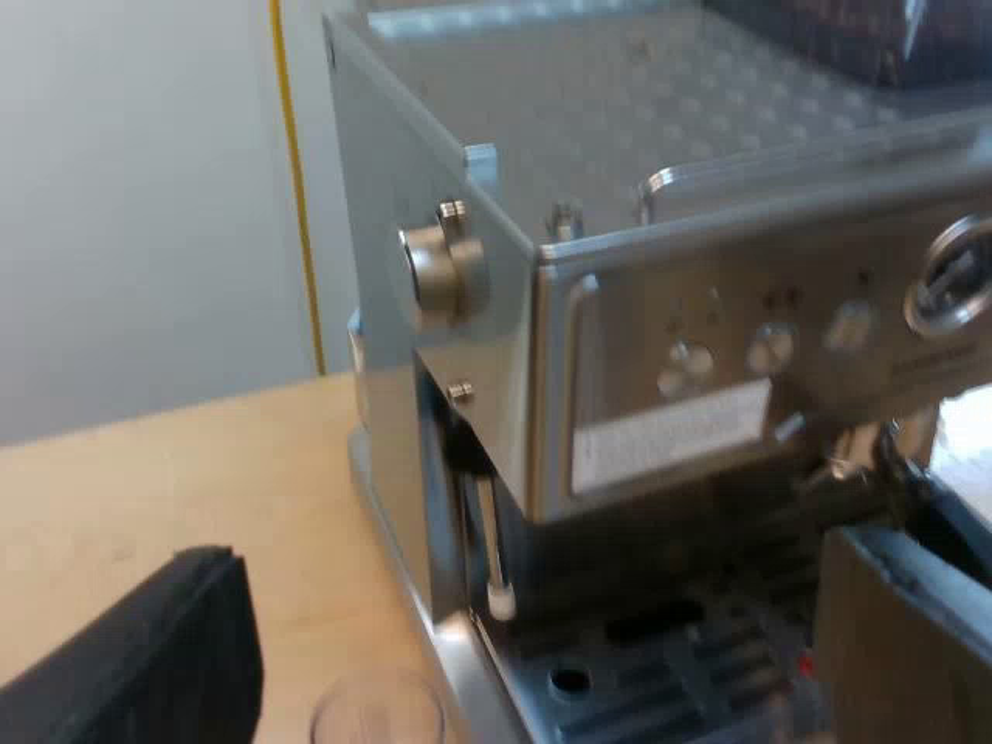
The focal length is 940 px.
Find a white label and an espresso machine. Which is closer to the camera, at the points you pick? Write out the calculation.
White label: at (614, 450), depth: about 28.4 cm
Espresso machine: at (673, 256), depth: about 24.6 cm
Depths: 24.6 < 28.4
Answer: espresso machine
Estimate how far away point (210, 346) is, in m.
1.176
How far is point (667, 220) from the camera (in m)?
0.242
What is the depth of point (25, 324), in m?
1.075
